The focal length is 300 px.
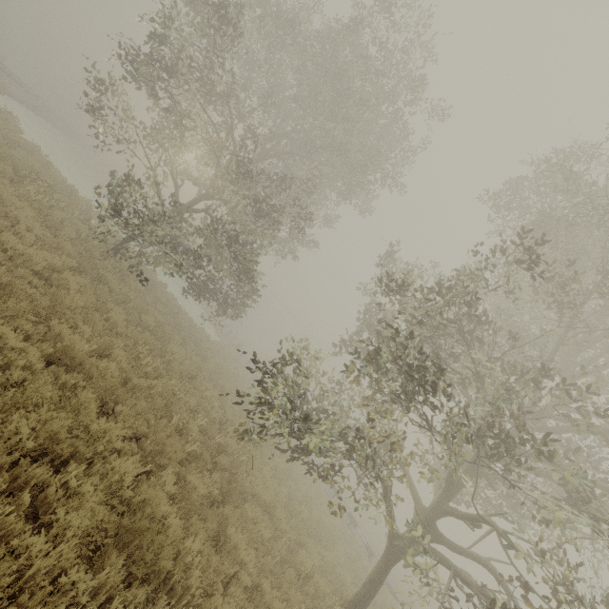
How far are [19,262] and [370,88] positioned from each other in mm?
13199

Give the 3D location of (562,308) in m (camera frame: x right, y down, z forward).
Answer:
(6.29, 0.10, 7.41)

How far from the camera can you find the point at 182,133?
502 inches

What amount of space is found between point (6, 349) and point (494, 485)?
1258 cm

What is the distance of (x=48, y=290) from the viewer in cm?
690

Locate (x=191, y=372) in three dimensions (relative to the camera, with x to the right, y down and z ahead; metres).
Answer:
(-4.30, 2.59, 11.61)

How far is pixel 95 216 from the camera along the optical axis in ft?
56.7

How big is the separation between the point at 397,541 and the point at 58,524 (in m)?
6.19

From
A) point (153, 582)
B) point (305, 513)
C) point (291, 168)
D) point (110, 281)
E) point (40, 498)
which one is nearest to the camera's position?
point (40, 498)

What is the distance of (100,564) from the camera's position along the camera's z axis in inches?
140

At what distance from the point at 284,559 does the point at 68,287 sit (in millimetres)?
8765

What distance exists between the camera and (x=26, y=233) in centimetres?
772

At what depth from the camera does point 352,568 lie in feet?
39.0

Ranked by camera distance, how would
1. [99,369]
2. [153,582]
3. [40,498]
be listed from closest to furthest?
[40,498] → [153,582] → [99,369]

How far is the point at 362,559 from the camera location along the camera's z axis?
14.6 m

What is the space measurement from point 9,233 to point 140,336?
12.7 ft

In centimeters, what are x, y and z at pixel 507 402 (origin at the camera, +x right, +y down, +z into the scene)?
(405, 196, 607)

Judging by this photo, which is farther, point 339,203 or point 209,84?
point 339,203

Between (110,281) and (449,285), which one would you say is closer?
(449,285)

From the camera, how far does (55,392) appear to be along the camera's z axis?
4680 millimetres

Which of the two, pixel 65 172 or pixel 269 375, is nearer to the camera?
pixel 269 375

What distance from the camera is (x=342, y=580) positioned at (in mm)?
10359
